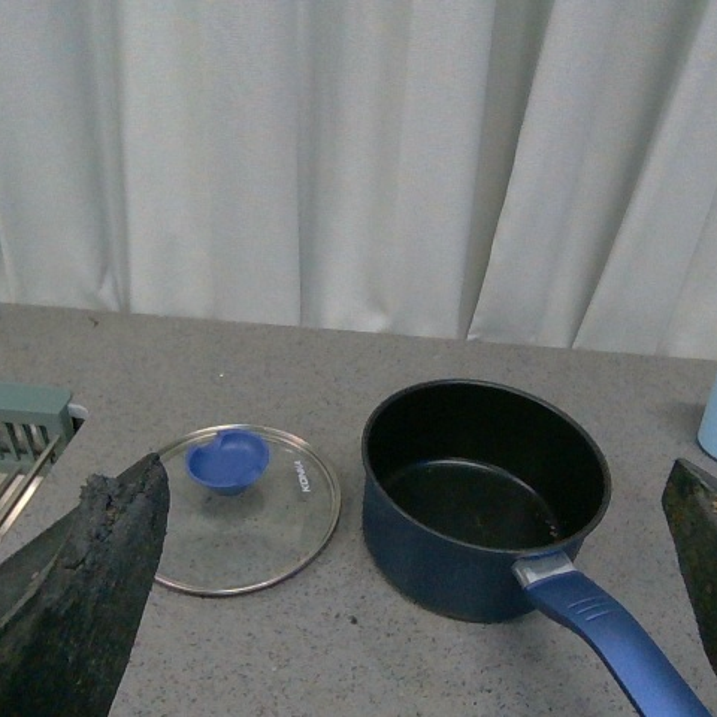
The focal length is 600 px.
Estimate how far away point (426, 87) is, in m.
0.555
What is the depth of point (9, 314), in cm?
70.7
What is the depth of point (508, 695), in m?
0.361
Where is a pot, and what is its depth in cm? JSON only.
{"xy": [487, 489], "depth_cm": 50.1}
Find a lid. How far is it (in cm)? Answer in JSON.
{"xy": [262, 538], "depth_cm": 44.8}
